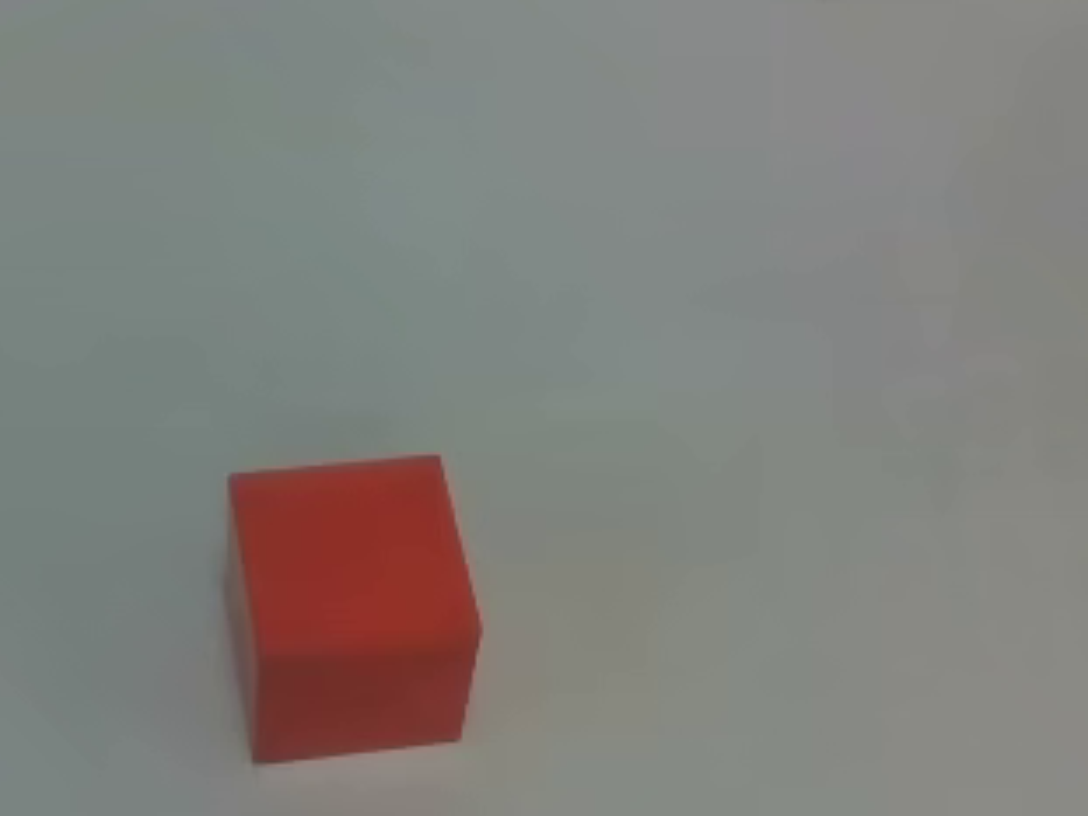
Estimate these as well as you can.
What's the camera depth reading for the red block?
Options: 1.530 m | 0.735 m | 0.353 m
0.353 m

0.02 m wide hole, the red block pass or not
Options: No | Yes
No

